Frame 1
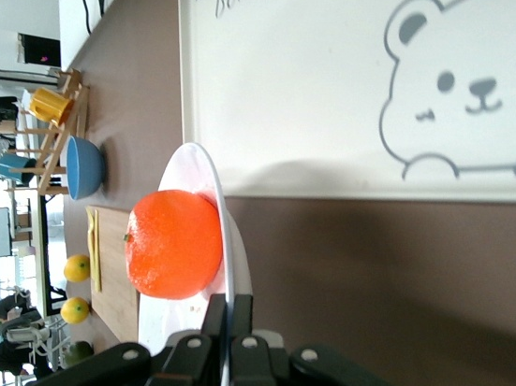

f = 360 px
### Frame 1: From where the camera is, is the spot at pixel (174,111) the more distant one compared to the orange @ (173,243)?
Yes

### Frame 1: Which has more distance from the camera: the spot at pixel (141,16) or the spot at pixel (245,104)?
spot at pixel (141,16)

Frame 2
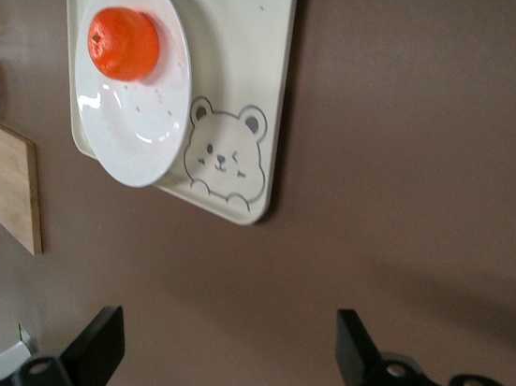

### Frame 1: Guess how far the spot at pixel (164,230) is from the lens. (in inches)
8.0

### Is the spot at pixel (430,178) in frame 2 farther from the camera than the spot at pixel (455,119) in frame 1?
Yes

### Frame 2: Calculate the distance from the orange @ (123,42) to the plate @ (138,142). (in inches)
5.2

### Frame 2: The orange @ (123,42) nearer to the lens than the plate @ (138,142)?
Yes

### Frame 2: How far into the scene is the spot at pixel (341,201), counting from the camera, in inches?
11.4

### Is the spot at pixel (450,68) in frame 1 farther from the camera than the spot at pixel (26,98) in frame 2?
No

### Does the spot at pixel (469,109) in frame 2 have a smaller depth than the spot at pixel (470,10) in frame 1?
No

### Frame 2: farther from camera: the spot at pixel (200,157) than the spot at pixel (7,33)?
No

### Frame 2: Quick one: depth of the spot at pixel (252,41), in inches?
12.5

